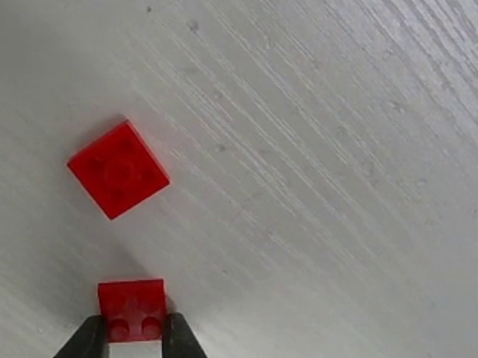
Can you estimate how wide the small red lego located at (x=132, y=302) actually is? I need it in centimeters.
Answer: 1.6
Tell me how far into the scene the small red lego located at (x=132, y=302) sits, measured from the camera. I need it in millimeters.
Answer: 146
